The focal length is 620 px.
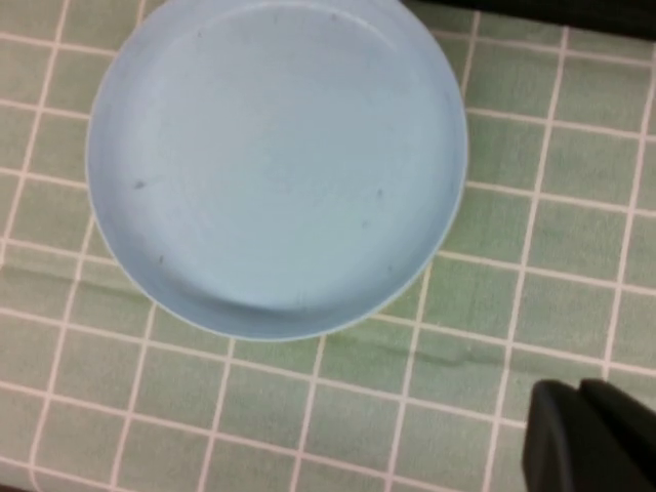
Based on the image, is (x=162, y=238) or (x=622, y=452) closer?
(x=622, y=452)

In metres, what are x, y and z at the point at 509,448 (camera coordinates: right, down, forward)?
(0.107, 0.111, 0.352)

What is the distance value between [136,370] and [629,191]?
1.014 feet

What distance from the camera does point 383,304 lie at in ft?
1.073

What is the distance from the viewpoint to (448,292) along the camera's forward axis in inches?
14.31

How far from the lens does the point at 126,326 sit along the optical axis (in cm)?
38.2

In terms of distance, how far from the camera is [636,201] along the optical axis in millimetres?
358

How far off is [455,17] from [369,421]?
0.813 feet

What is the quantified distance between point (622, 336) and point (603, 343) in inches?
0.45

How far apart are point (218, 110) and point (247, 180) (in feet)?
0.155

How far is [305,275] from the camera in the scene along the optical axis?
36.0cm

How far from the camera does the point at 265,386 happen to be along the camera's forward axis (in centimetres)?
37.0

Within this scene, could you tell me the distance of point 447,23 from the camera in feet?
1.242

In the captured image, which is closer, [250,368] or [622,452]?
[622,452]

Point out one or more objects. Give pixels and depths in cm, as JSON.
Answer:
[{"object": "plate", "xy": [278, 165], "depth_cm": 37.1}]

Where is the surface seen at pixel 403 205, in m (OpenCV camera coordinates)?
(0.048, -0.027, 0.353)

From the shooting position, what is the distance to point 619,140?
36.1 centimetres
